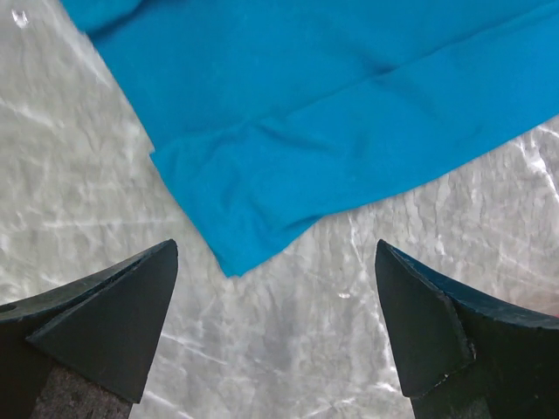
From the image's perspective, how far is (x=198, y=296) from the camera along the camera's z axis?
0.767 feet

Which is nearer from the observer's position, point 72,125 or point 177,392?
point 72,125

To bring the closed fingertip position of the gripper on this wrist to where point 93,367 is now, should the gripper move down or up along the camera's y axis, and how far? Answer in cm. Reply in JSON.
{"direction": "down", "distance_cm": 2.2}

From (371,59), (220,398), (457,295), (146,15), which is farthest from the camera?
(220,398)

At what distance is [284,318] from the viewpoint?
0.249 m

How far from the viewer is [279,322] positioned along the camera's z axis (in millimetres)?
249

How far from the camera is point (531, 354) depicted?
0.174 ft

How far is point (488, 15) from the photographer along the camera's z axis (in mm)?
238

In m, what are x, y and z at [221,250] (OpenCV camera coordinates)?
(-0.043, 0.028, 0.228)

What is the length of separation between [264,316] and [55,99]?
0.622ft

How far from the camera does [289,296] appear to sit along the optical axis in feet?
0.811

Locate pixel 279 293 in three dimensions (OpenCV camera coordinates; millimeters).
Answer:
(-5, 61, 245)

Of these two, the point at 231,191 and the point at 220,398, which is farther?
the point at 220,398

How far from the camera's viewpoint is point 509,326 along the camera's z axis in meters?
0.061

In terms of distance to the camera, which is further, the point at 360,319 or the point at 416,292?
the point at 360,319

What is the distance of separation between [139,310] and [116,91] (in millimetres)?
146

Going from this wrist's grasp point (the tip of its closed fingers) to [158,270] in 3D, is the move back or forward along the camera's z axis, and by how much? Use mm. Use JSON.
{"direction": "back", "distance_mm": 20}

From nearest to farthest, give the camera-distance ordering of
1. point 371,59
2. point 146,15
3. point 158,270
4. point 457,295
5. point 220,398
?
point 457,295
point 158,270
point 146,15
point 371,59
point 220,398

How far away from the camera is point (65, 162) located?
8.00 inches

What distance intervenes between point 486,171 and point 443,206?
44mm

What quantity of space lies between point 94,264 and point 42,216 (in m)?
0.042

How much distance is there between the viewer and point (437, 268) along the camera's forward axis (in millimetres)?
269

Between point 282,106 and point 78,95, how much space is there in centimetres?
12.1

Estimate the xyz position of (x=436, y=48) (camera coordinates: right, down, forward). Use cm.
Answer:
(10.3, -11.0, 23.4)

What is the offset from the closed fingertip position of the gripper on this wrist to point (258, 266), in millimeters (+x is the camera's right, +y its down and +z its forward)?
(-14, 22, 89)

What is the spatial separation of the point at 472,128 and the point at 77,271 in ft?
0.946

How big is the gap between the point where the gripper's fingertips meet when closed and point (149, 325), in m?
0.056
